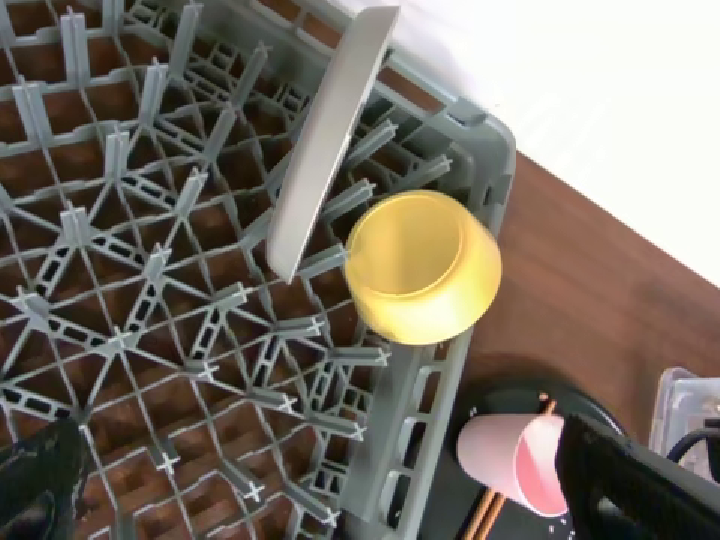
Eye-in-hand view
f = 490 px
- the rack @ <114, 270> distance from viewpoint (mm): 340
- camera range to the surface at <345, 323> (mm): 419
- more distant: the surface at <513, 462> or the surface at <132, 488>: surface at <513, 462>
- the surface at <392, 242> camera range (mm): 360
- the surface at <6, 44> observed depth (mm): 320
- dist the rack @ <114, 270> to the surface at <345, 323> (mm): 188
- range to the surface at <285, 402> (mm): 323
